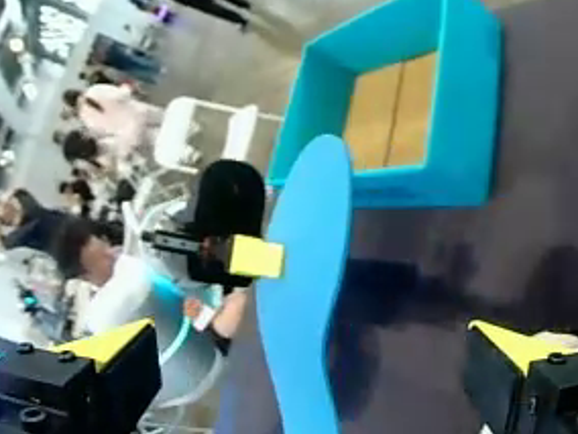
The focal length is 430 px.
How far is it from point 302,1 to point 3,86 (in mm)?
5781

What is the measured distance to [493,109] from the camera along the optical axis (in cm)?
54.4

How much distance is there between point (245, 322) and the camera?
3.239 ft

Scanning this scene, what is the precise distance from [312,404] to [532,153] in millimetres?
423

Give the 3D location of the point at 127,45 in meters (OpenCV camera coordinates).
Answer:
(-2.744, -2.780, 6.391)

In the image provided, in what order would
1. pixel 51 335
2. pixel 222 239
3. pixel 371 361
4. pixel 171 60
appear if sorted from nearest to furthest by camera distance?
pixel 222 239 < pixel 371 361 < pixel 51 335 < pixel 171 60

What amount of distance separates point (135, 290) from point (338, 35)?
56.0 centimetres

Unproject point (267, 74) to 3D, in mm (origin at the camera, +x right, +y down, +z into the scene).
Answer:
(-185, -1179, 3427)

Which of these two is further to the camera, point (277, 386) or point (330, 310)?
point (277, 386)

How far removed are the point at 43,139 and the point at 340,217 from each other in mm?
7594

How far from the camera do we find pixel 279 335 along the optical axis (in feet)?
0.927

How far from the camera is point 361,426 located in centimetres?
60.3

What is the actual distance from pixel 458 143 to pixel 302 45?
9.213 ft

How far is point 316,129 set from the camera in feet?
2.693

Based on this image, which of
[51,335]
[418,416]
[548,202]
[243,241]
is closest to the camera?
[243,241]

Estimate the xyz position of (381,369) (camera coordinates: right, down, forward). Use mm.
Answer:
(136, 232, 609)

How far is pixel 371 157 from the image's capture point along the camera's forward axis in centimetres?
76.1

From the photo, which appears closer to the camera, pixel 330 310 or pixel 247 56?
pixel 330 310

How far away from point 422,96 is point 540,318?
1.389ft

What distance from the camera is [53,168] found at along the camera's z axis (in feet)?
21.161

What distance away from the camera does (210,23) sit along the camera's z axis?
5.477 metres

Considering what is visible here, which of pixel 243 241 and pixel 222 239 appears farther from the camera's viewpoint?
pixel 222 239

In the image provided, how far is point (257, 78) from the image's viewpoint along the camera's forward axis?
359.2 centimetres
